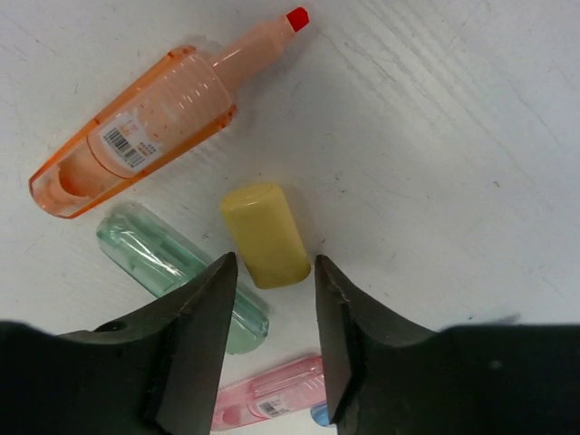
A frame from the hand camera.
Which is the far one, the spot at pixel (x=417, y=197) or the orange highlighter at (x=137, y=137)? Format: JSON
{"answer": "spot at pixel (x=417, y=197)"}
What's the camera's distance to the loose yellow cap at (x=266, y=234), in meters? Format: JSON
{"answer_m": 0.127}
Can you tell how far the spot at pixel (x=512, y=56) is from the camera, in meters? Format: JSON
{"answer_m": 0.108}
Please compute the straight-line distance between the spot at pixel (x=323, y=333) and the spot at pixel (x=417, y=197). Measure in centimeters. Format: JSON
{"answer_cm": 6.2}
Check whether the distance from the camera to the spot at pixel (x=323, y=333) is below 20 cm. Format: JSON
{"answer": true}
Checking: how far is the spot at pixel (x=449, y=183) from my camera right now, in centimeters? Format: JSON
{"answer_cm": 13.0}
